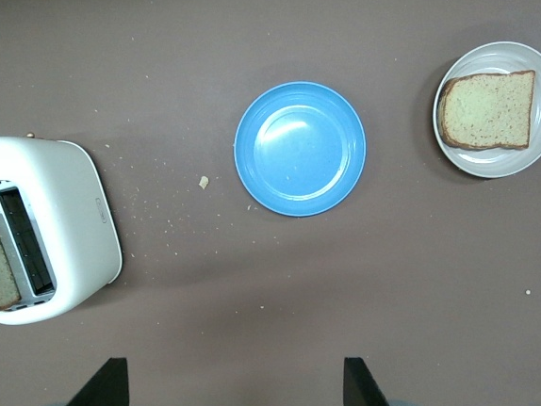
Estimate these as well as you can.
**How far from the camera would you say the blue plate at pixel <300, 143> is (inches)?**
~22.1 in

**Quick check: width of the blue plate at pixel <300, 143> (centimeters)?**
~19.8 cm

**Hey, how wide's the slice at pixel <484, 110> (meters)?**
~0.138 m

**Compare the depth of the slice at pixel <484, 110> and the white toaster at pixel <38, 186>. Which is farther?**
the slice

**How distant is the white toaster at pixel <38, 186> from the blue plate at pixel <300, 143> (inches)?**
~14.0 in

